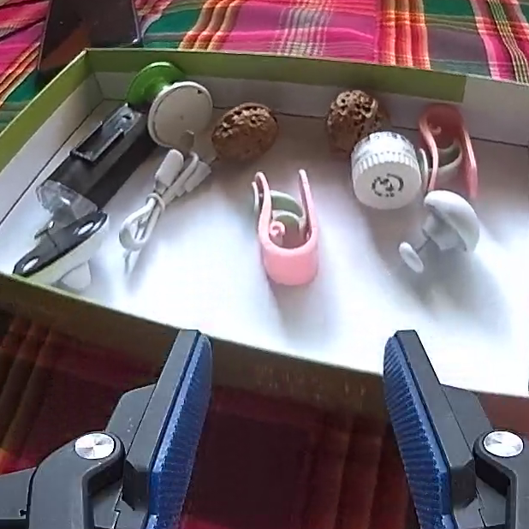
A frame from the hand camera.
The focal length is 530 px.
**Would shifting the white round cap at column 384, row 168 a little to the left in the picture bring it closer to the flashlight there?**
yes

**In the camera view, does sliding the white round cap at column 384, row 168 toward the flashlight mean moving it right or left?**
left

